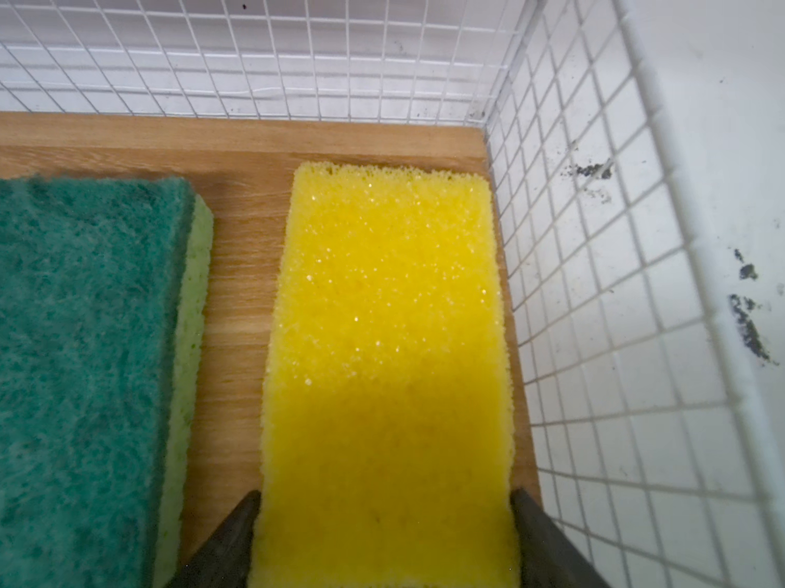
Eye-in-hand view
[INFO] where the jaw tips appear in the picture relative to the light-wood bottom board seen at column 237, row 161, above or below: Below
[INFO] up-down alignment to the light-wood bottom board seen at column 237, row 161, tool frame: Up 7cm
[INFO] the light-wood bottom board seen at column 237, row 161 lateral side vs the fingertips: Left
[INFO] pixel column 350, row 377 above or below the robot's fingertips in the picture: Above
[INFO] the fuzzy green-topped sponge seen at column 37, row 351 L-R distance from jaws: Left 9cm
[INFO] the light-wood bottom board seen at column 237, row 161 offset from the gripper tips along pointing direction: 9cm
